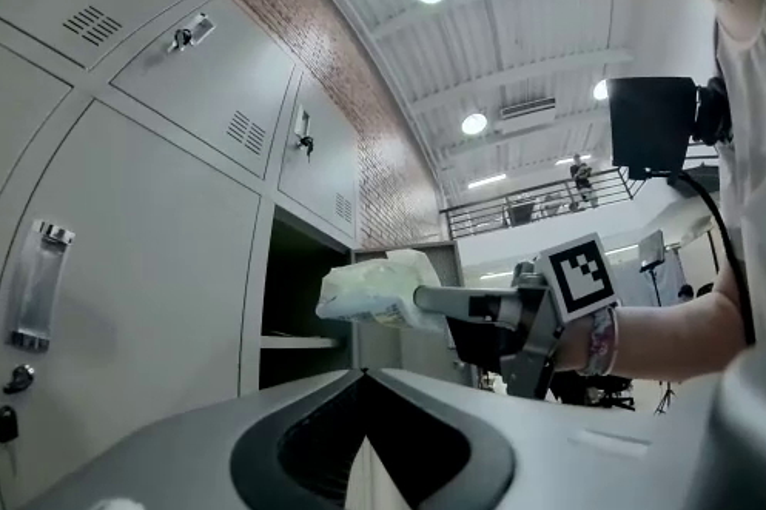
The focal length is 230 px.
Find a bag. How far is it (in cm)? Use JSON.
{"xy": [372, 290], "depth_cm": 24.7}
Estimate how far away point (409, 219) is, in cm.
272.7
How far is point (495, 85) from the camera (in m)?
3.515
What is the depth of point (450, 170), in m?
5.562
